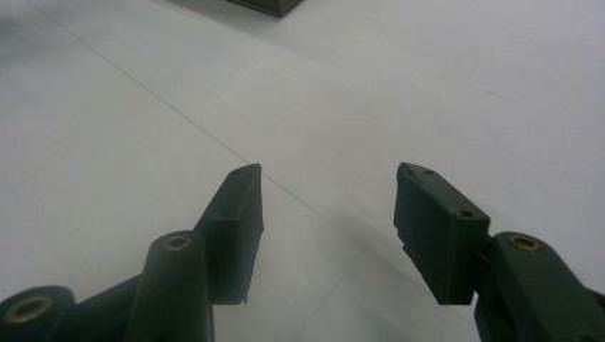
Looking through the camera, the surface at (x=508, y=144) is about 14.5 centimeters away.
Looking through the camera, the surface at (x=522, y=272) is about 5.8 centimeters away.
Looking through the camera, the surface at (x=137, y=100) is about 19.4 centimeters away.
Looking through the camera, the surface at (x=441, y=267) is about 7.5 centimeters away.
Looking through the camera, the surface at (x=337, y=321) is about 11.5 centimeters away.
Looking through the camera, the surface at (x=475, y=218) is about 6.9 centimeters away.
